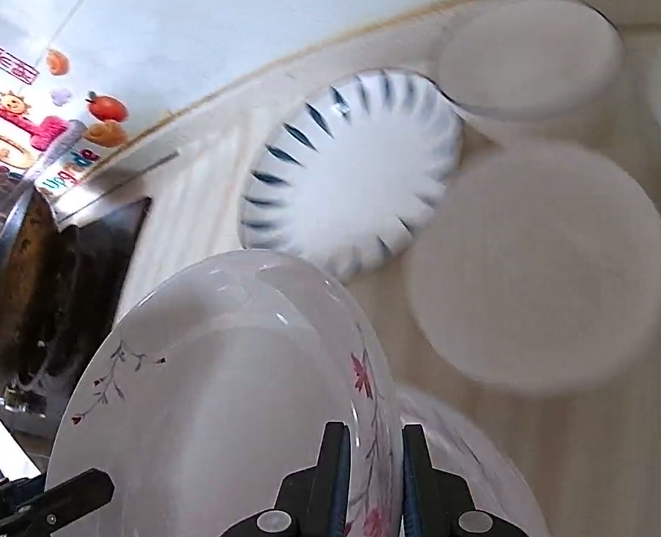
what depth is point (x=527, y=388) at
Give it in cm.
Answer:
15 cm
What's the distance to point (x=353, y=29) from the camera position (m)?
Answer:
0.33 m
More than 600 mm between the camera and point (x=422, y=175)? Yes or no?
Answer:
no
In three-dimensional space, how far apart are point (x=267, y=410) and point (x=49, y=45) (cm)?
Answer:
47 cm
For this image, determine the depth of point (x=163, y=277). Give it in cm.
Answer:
43 cm
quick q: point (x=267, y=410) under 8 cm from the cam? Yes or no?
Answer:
no
